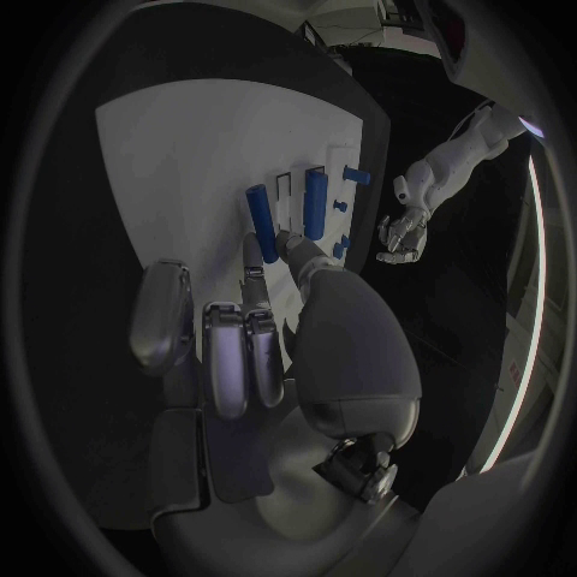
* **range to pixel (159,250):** 8.7 cm
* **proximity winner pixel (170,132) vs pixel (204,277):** pixel (170,132)
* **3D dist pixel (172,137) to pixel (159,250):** 5.9 cm
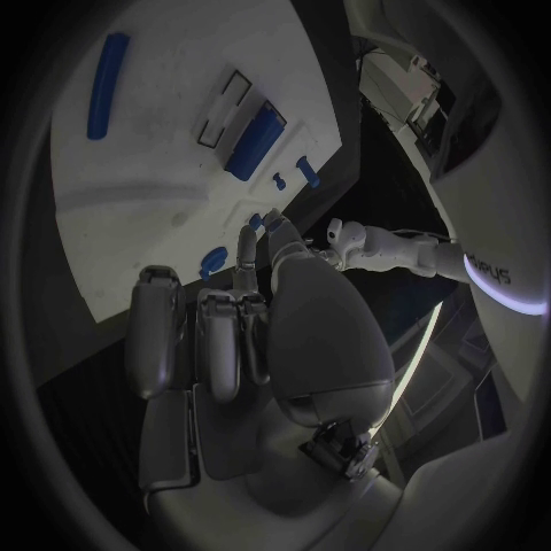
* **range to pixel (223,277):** 48.4 cm
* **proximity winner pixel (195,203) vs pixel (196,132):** pixel (196,132)
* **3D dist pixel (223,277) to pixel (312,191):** 34.2 cm
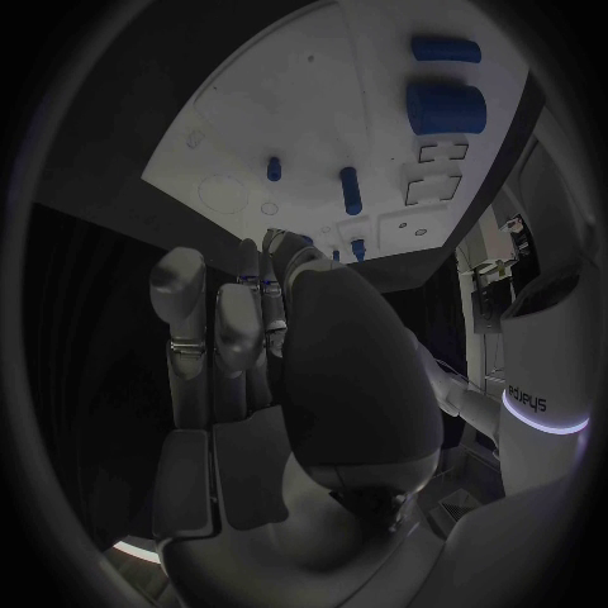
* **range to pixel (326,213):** 22.9 cm
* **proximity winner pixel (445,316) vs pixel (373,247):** pixel (373,247)
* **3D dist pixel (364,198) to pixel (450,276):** 147.7 cm
